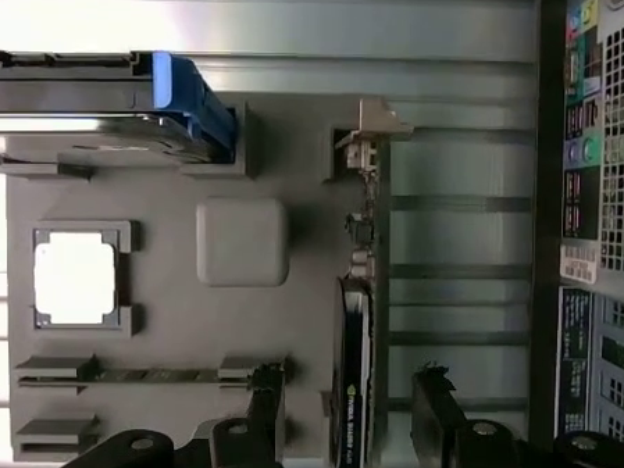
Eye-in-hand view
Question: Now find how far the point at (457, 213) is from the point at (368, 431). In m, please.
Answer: distance from the point at (368, 431) to the point at (457, 213) is roughly 0.14m

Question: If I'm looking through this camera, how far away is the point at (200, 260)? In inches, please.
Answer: The range from the camera to the point at (200, 260) is 7in.

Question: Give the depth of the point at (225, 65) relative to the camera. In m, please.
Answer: The distance between the lens and the point at (225, 65) is 0.31m.

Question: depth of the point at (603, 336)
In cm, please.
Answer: The point at (603, 336) sits 29cm from the camera.

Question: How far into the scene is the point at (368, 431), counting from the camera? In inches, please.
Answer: In this image, the depth of the point at (368, 431) is roughly 10in.

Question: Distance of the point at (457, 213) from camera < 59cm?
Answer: Yes

